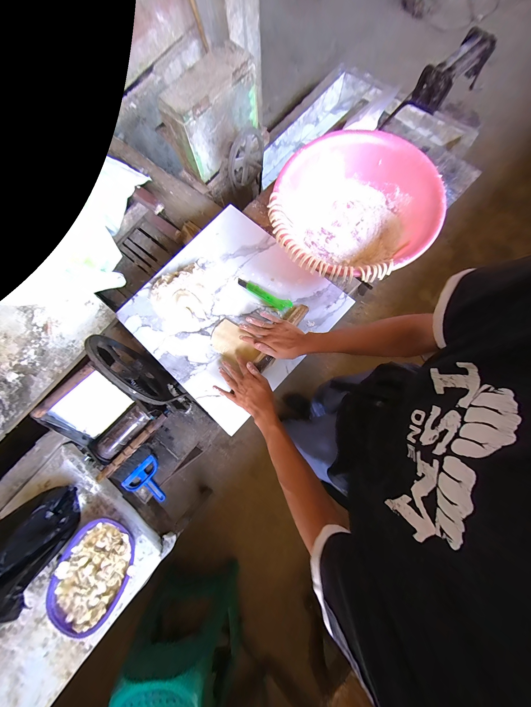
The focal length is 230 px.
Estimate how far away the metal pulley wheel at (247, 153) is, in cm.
91.7
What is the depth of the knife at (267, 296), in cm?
64.5
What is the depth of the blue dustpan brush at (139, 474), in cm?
76.8
